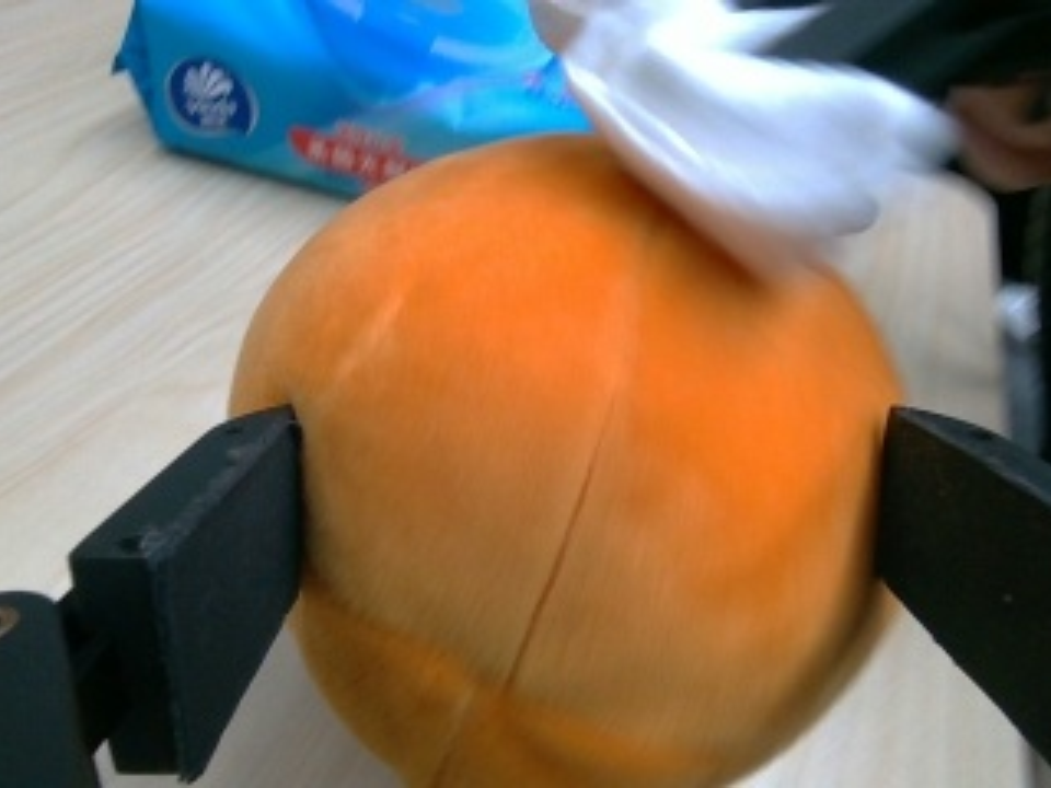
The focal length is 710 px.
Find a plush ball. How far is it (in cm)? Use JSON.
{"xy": [589, 402], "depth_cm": 7.3}
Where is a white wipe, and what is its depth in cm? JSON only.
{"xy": [766, 139], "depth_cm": 8.0}
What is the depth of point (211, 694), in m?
0.067
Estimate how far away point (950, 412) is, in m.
0.256
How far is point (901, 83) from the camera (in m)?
0.096
